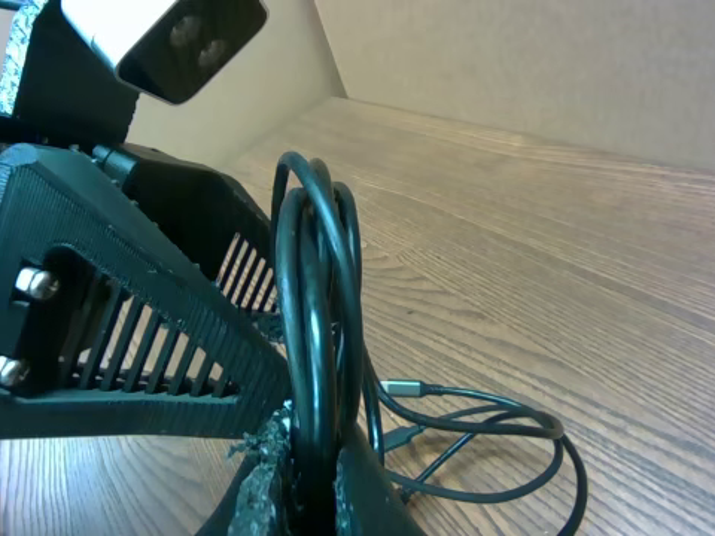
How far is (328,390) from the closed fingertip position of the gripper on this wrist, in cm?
1.7

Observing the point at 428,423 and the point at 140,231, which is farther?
the point at 428,423

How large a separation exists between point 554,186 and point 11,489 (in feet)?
2.17

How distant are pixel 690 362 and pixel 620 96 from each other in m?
0.29

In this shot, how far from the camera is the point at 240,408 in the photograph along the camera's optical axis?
0.10 m

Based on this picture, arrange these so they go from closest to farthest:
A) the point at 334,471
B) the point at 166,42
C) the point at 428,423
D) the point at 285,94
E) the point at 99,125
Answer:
the point at 334,471, the point at 166,42, the point at 99,125, the point at 428,423, the point at 285,94

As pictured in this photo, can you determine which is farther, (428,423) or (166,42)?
(428,423)

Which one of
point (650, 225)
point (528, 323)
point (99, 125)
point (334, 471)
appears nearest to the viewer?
point (334, 471)

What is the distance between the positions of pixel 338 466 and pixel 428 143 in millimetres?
674

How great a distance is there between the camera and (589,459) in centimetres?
32.5

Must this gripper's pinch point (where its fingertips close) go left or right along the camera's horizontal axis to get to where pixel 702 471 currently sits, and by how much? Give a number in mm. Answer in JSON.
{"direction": "right", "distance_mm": 212}

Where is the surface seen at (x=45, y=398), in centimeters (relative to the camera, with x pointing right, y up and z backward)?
(-6.8, -2.9, -10.1)

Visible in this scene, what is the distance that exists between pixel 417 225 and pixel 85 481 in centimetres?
44.0

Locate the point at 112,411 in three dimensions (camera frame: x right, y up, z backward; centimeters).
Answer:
(-5.4, -3.2, -10.3)

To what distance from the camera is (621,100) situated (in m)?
0.50

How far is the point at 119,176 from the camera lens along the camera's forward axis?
0.429 ft

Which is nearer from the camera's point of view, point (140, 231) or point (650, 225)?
point (140, 231)

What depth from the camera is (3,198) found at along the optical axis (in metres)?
0.09

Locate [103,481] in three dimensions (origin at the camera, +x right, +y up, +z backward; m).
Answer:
(-0.243, -0.205, -0.447)

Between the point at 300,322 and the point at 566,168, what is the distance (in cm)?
54.1

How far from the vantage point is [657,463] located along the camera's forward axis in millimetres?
310

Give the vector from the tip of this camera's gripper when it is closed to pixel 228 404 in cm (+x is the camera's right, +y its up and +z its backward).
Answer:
(-2.2, 0.4, -1.0)

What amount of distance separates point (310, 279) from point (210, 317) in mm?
25

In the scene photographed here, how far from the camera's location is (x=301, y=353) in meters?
0.09

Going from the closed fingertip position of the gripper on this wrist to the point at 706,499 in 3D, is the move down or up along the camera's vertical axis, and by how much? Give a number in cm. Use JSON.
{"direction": "down", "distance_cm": 9.9}

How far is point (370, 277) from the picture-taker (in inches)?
20.97

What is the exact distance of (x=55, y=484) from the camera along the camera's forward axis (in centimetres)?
46.5
